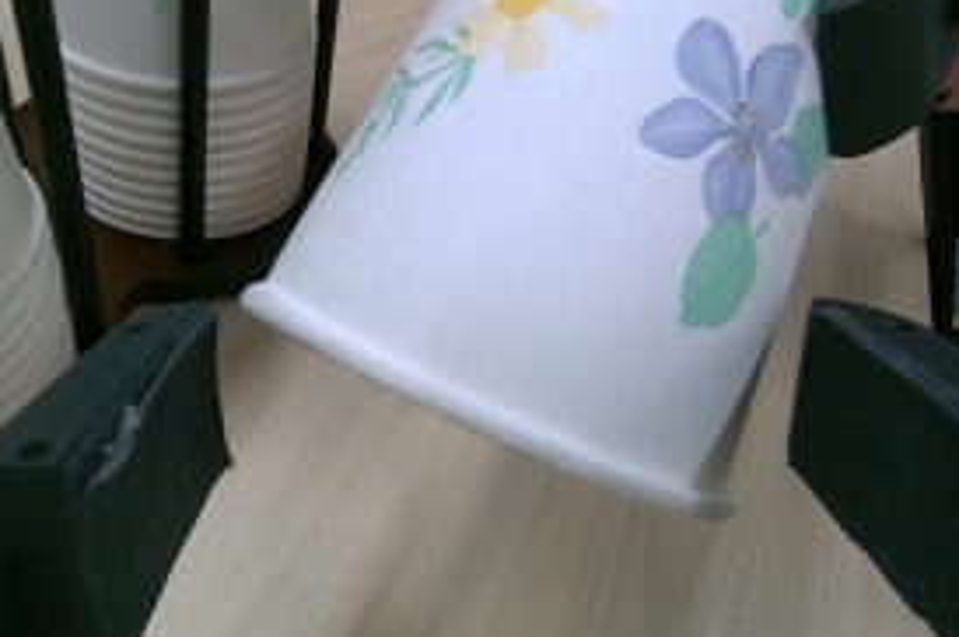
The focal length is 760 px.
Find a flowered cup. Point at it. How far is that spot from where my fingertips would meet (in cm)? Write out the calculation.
Where the fingertips would meet: pixel (499, 345), depth ~ 11.4 cm
Flowered cup: pixel (540, 257), depth ~ 7.9 cm
Ahead = object depth - fingertip depth = 7.9 - 11.4 = -3.5 cm
Right of the fingertips ~ 0.1 cm
Down from the fingertips ~ -1.1 cm
Straight-line distance = sqrt(ahead**2 + right**2 + down**2) = sqrt((-3.5)**2 + 0.1**2 + (-1.1)**2) = 3.7 cm
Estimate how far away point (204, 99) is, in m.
0.178
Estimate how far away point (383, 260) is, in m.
0.080
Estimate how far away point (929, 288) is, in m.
0.308
